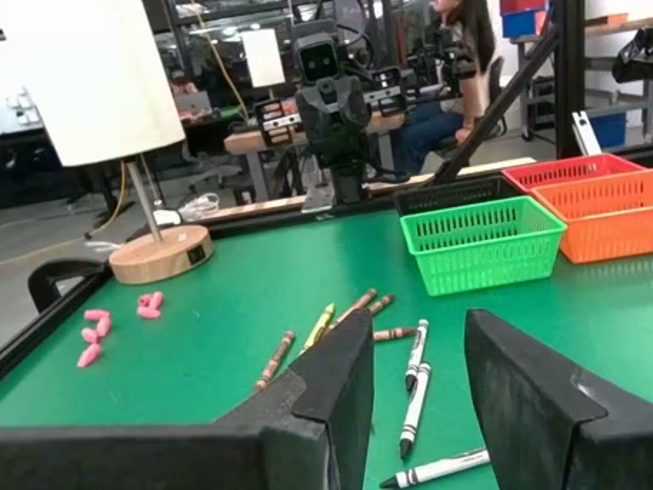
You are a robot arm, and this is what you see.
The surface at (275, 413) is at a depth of 61 mm.
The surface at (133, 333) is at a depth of 537 mm.
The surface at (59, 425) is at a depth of 411 mm.
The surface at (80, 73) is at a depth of 579 mm.
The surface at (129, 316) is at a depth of 580 mm.
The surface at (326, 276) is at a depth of 563 mm.
